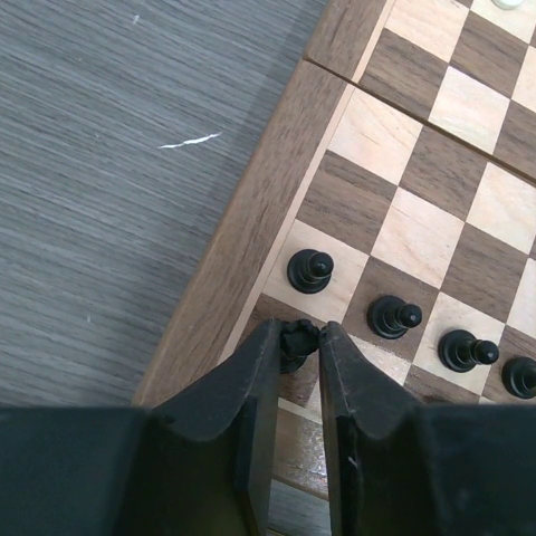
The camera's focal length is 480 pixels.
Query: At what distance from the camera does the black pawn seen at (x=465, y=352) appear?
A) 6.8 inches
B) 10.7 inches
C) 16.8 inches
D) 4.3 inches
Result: A
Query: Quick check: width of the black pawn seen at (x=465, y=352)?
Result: 0.5 inches
